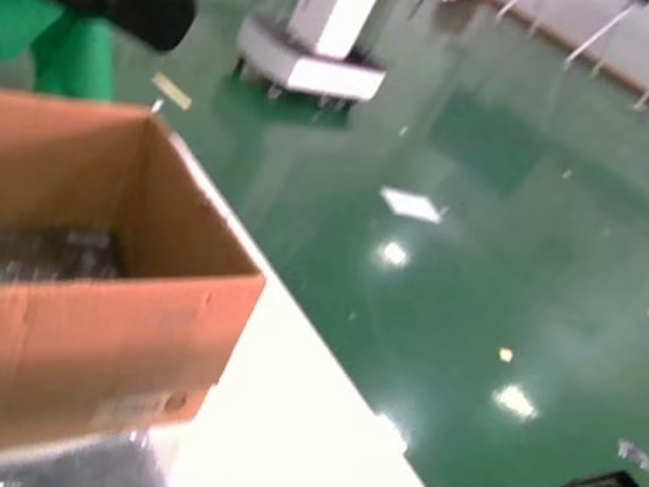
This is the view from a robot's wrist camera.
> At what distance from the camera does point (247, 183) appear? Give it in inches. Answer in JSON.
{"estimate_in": 99.1}
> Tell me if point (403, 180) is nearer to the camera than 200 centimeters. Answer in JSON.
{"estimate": false}
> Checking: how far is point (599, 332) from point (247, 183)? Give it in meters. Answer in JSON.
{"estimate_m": 1.485}
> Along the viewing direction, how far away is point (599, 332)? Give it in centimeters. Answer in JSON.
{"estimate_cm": 275.2}
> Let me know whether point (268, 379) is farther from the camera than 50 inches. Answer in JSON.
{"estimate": false}
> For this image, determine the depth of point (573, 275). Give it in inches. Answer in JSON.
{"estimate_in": 120.9}
